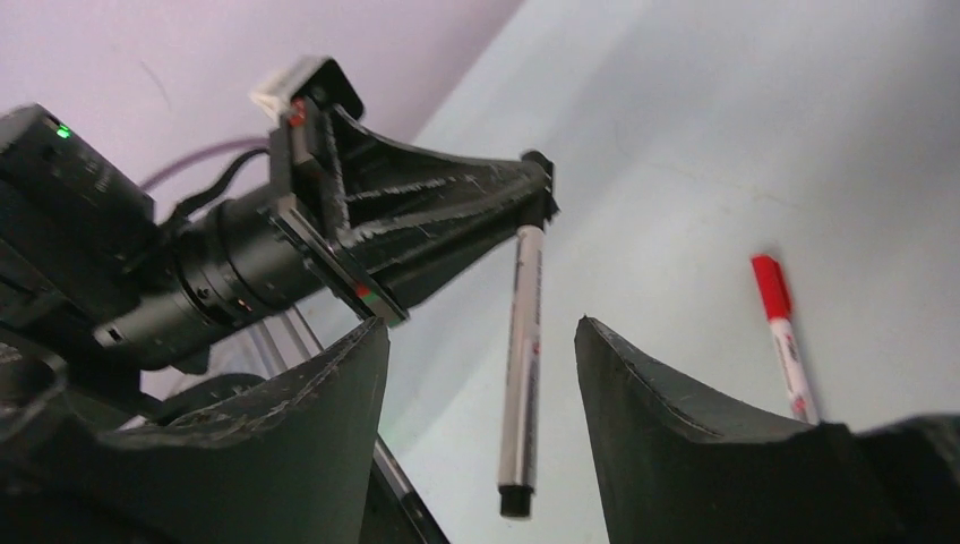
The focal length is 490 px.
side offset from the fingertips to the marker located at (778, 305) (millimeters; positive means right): 166
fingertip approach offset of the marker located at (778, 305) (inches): 3
